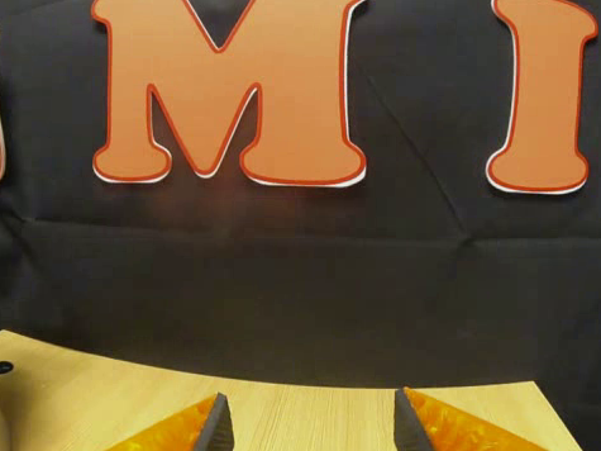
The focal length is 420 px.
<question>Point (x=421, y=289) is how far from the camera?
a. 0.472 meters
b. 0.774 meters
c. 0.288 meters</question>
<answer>a.</answer>
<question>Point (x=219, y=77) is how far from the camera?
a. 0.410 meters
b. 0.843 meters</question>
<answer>a.</answer>
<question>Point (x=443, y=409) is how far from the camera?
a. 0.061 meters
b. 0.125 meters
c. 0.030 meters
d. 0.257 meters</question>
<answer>b.</answer>
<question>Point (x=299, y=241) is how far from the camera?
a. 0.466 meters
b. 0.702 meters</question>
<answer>a.</answer>
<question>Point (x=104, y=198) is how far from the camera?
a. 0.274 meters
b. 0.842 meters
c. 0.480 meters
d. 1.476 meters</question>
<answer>c.</answer>
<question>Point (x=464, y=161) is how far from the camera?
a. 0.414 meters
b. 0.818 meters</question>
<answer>a.</answer>
